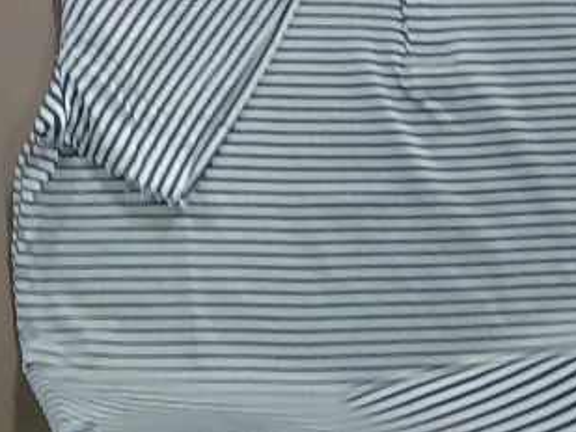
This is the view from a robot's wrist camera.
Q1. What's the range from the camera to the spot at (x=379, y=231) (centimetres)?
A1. 44.6cm

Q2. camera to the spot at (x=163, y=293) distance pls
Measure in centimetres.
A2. 41.9cm

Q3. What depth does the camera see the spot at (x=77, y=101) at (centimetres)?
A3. 42.2cm

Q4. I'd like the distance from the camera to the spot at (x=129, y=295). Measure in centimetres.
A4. 41.6cm

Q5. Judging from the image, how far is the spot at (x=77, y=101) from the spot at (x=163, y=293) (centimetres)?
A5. 10.5cm

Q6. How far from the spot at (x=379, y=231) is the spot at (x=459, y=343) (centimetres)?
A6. 6.9cm

